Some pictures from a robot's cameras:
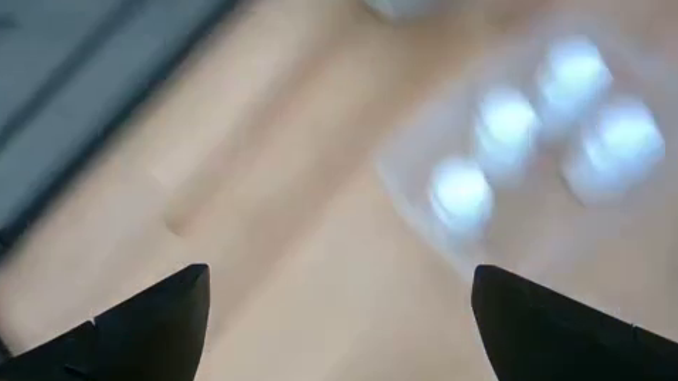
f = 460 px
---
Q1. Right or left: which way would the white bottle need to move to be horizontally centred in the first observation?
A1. left

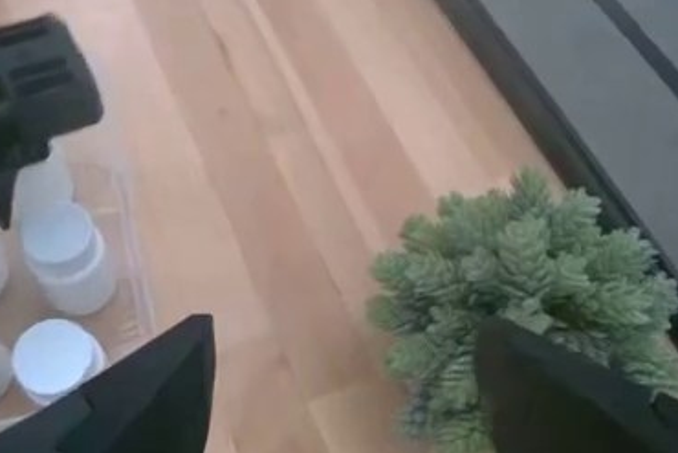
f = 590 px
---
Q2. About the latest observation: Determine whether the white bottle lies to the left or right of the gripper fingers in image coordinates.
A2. left

